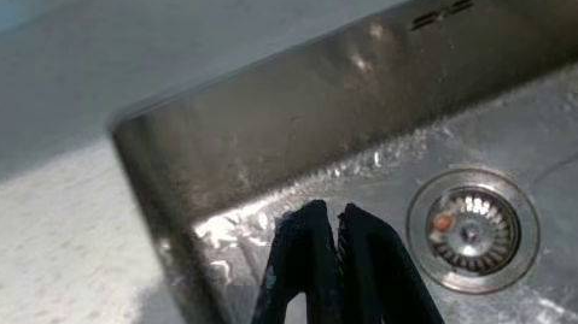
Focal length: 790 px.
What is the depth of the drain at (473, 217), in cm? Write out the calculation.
Real span ≈ 11.1 cm
Edges: (473, 170), (473, 292)
Apparent span = 292 − 170 = 122 px
Distance = focal length × real span / apparent span = 790 × 11.1 / 122 = 71.9 cm
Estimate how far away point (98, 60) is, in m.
0.517
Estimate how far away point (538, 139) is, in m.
0.707
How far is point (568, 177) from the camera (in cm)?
69.7
